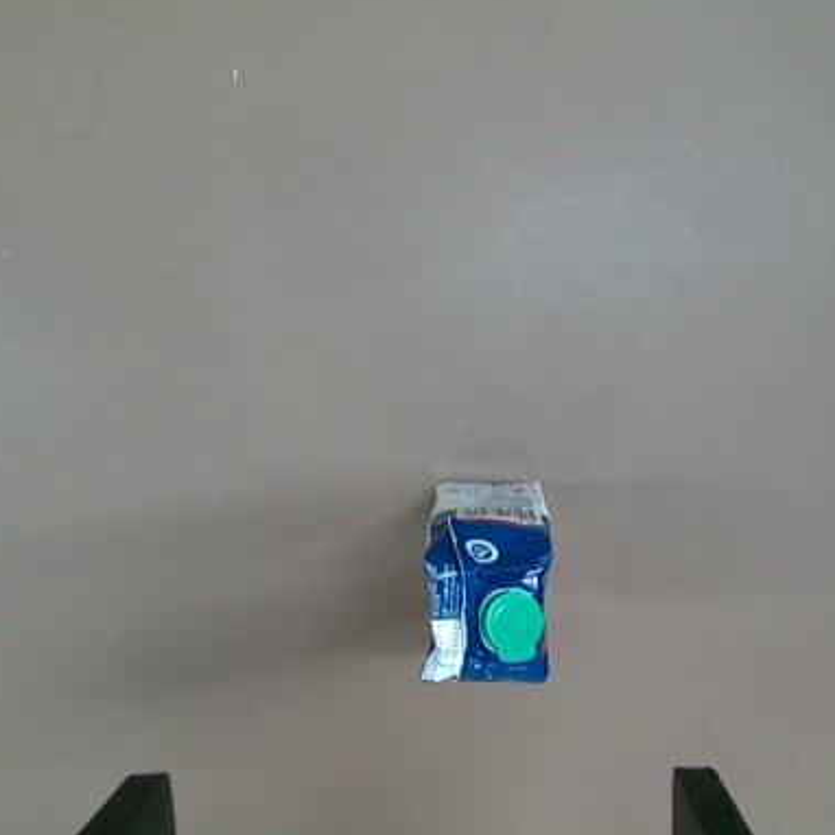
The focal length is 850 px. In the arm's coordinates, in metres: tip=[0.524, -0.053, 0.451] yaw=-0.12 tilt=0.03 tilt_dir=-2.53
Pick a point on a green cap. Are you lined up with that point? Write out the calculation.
Green cap: pixel (510, 615)
Where the gripper would land: (473, 471)
Error right in the picture: about 0.022 m
Error up in the picture: about -0.047 m
Picture right, in the arm's axes = (cos(yaw), sin(yaw)) = (cos(-0.12), sin(-0.12)) = (0.993, -0.120)
Picture up, in the arm's axes = (-sin(yaw), cos(yaw)) = (0.120, 0.993)
Move = error right * picture right + error up * picture up = 0.022 * (0.993, -0.120) + (-0.047) * (0.120, 0.993) = (0.016, -0.049) m
Goal = tip + move = (0.524, -0.053) + (0.016, -0.049) = (0.540, -0.102) m
Length of the move = sqrt(0.016^2 + (-0.049)^2) = 0.052 m
Lined up (within 0.02 m)? 0.052 >= 0.02, so no
